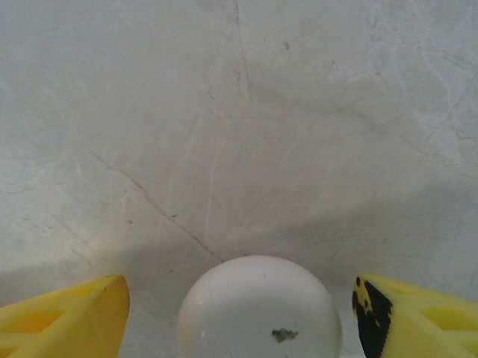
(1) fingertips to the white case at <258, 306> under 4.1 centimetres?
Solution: Yes.
